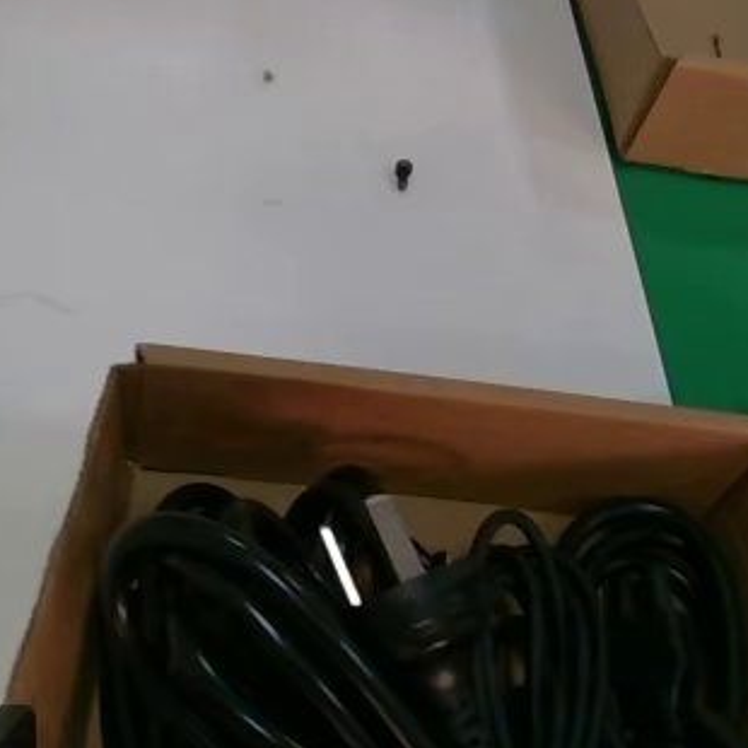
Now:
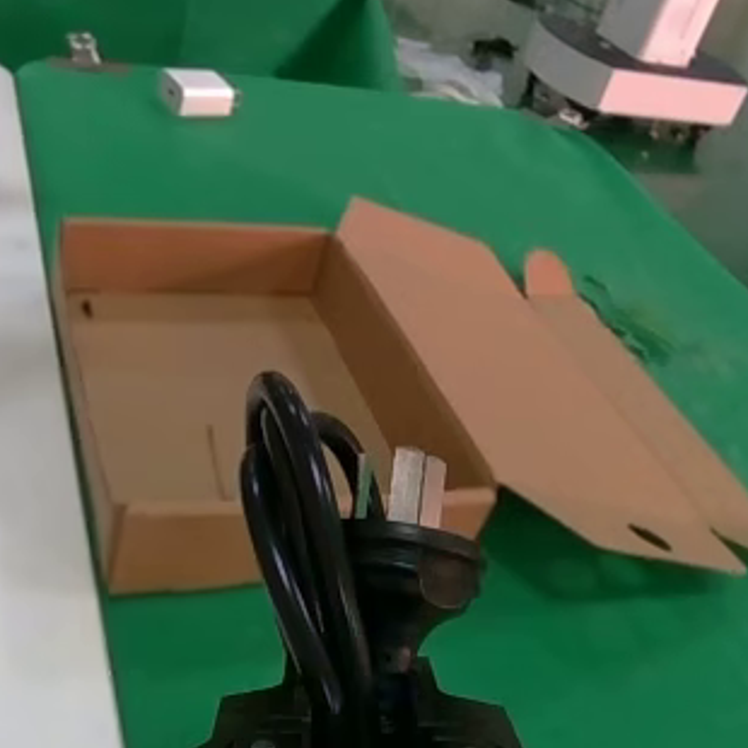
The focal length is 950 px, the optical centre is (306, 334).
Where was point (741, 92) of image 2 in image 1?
out of view
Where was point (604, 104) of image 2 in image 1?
out of view
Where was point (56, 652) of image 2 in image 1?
[572, 197]
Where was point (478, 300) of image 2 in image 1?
out of view
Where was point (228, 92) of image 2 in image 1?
out of view
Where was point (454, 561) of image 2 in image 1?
on the gripper
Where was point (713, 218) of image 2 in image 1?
out of view
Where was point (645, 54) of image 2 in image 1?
out of view
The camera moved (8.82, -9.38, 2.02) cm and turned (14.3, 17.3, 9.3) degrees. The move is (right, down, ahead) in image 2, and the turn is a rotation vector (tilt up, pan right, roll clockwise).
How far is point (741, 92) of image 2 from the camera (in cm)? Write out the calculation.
Same point in image 1: out of view, so can't triangulate
Estimated depth ≈ 330.9 cm
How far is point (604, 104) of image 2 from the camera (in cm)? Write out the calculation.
Same point in image 1: out of view, so can't triangulate
Estimated depth ≈ 316.5 cm
